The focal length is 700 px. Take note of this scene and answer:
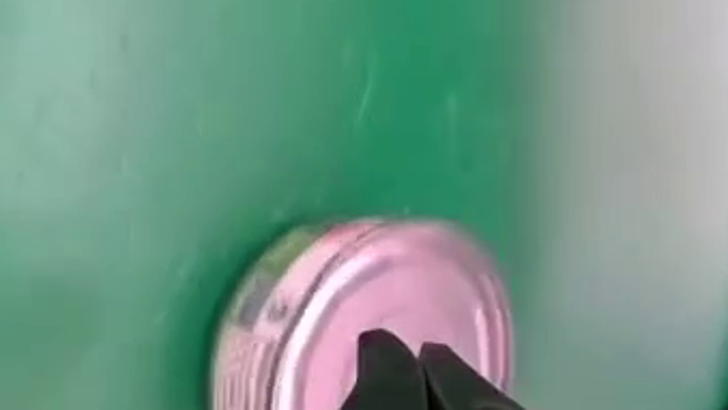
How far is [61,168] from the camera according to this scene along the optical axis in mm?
145

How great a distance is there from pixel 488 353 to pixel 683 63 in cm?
22.1

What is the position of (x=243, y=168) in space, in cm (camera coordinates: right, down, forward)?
(-3.0, -0.9, 17.5)

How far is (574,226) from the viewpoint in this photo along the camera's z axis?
0.280 metres

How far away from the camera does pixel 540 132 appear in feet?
0.853

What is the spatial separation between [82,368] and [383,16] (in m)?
0.125

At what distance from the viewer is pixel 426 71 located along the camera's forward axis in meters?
0.218

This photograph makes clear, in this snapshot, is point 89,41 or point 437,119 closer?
point 89,41

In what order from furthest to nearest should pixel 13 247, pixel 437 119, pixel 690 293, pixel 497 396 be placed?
pixel 690 293, pixel 437 119, pixel 13 247, pixel 497 396

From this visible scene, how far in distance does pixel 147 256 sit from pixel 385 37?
95mm

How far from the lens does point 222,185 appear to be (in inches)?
6.75

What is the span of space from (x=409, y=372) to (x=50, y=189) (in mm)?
91

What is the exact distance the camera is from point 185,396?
16.7cm

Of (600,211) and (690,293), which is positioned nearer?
(600,211)

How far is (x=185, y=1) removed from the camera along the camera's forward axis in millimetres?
163

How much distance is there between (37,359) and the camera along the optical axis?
0.143 m

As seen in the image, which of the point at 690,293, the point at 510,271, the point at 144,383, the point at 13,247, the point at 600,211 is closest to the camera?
the point at 13,247

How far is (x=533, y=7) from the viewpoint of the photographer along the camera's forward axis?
0.254 metres

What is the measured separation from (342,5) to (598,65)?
0.440ft

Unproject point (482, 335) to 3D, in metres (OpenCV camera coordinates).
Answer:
(0.030, 0.034, 0.180)

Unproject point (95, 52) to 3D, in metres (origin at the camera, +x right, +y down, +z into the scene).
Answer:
(-0.057, -0.032, 0.149)

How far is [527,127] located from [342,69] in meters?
0.088
